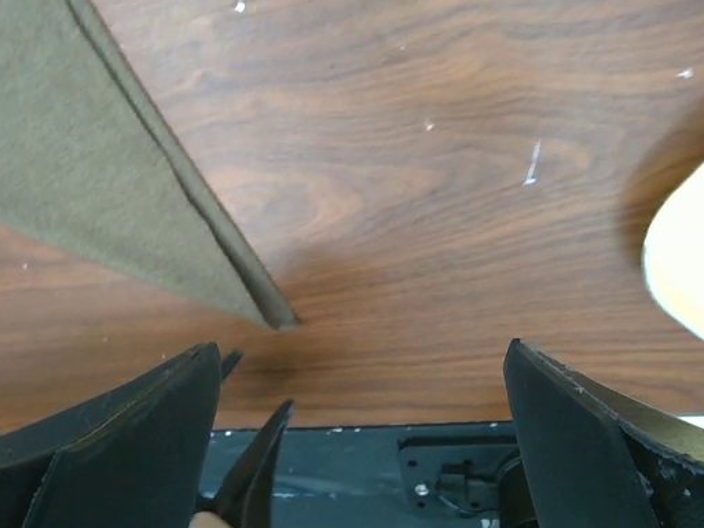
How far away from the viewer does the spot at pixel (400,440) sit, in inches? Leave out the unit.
15.4
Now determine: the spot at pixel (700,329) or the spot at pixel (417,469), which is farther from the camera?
spot at pixel (417,469)
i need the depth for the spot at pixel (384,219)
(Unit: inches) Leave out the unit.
13.0
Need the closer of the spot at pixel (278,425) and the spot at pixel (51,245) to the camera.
spot at pixel (278,425)
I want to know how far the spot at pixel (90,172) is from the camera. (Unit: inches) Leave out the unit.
14.3
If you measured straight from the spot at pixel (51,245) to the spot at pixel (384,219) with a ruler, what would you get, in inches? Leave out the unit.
9.7
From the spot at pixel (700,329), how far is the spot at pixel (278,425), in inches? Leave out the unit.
9.8
